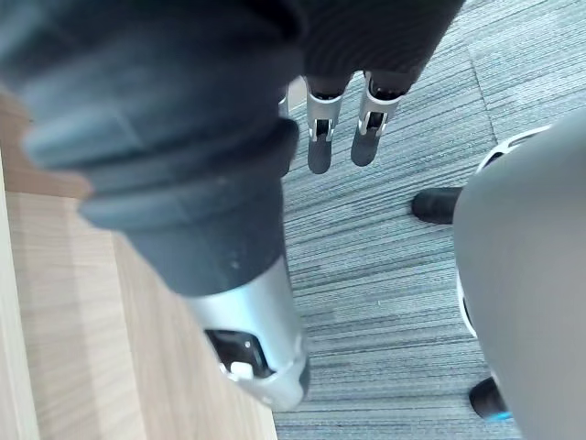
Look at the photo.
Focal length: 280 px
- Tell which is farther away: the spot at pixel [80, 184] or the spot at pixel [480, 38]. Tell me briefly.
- The more distant is the spot at pixel [80, 184].
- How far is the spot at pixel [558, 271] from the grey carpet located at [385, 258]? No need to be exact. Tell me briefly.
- Looks like 452 millimeters.
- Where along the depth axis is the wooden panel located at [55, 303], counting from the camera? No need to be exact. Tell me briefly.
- Roughly 625 millimeters.
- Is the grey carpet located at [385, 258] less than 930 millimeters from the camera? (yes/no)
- yes
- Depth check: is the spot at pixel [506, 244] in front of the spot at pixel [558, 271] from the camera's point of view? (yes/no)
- no
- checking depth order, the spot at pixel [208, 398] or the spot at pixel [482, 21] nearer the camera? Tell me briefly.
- The nearer one is the spot at pixel [482, 21].
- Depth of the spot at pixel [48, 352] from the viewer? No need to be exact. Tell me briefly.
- Approximately 589 millimeters.
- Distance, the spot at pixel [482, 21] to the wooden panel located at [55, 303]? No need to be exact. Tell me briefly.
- Just about 1055 millimeters.
